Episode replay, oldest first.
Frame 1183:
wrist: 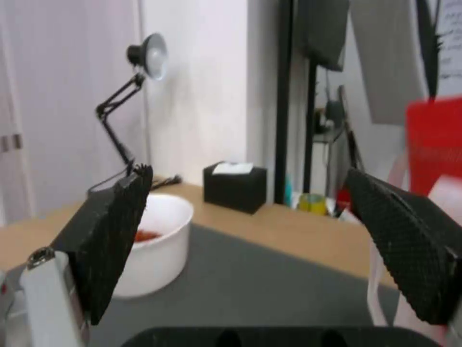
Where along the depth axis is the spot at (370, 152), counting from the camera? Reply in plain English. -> Roughly 100.6in from the viewpoint.
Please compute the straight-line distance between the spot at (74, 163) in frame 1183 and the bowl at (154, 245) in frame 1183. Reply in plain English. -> Just about 38.4in.
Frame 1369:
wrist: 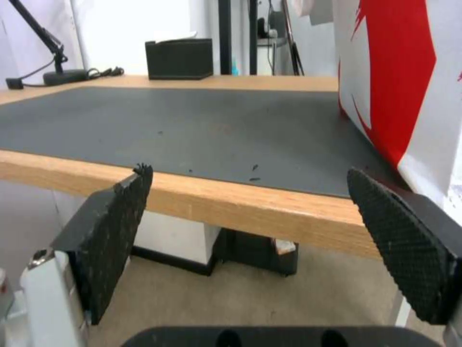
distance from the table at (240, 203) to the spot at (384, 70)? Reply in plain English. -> approx 6.1in
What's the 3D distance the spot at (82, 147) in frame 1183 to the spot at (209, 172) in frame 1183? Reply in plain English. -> 30.6in
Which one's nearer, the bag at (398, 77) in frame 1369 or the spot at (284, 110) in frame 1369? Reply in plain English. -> The bag at (398, 77) in frame 1369 sits closer.
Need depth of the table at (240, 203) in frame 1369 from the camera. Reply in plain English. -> The camera is 9.1in from the table at (240, 203) in frame 1369.
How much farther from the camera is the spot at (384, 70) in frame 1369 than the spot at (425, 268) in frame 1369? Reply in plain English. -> Depth difference is 4.9in.
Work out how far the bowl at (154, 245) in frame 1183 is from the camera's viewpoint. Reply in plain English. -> It's roughly 16.5in from the lens.
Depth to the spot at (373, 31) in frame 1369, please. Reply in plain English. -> It's about 8.0in away.
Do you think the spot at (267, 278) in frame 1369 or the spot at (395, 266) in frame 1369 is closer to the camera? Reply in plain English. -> Closer: the spot at (395, 266) in frame 1369
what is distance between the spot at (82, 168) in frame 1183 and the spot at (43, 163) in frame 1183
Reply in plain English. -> It's about 6.6in.
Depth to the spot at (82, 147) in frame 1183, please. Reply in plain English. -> About 46.0in.
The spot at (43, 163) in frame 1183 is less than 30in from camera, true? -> no
